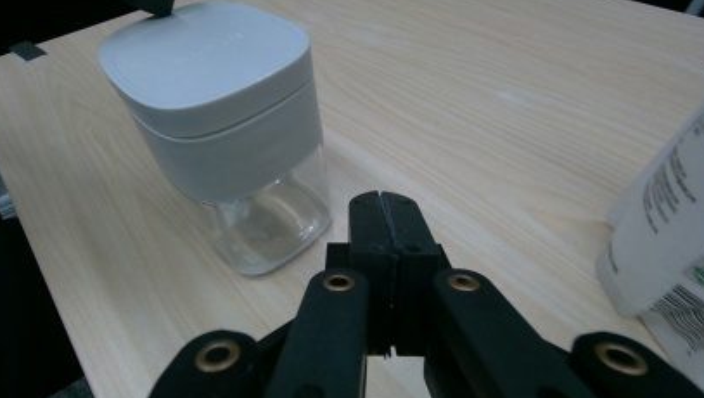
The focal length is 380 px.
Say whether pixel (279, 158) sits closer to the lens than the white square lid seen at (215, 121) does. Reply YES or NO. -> NO
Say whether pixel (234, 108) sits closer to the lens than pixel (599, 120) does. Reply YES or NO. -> YES
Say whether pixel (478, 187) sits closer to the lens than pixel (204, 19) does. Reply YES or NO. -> NO
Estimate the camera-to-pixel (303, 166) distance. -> 19.5 centimeters
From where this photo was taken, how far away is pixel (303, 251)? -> 22.2 centimeters
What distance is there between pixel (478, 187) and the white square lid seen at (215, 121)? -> 17.7 centimeters
